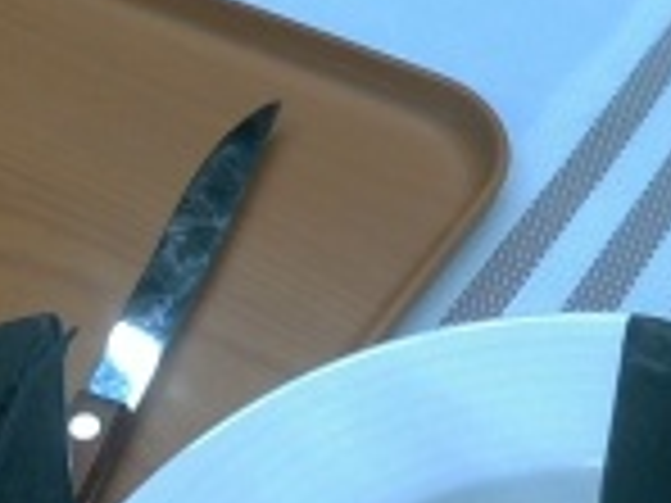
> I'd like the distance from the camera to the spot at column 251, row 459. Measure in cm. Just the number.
17.5
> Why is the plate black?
It isn't; the plate is white.
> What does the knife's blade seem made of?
Shiny metal, likely steel
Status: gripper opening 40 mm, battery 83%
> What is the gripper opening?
40 mm
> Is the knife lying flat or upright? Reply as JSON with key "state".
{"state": "lying flat"}
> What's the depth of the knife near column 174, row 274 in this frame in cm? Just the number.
24.0
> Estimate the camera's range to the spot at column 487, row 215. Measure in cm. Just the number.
26.5
